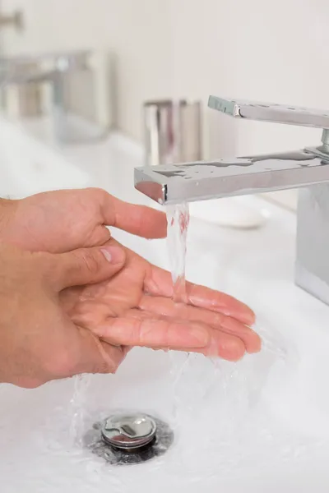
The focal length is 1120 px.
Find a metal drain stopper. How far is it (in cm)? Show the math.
Position in the image: (128, 430)
Edge pixels: (101, 432), (155, 429)
Size in the image = √((155 − 101)² + (432 − 429)²) = 54 px
Real size ≈ 4.0 cm
Depth = focal length × real size / size in the image = 1120 × 4.0 / 54 = 83.0 cm
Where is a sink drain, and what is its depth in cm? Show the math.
Position in the image: (129, 438)
Edge pixels: (84, 440), (173, 435)
Size in the image = √((173 − 84)² + (440 − 435)²) = 89 px
Real size ≈ 6.5 cm
Depth = focal length × real size / size in the image = 1120 × 6.5 / 89 = 81.8 cm
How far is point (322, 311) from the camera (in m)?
0.842
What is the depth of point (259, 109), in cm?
74.4
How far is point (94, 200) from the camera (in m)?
0.853
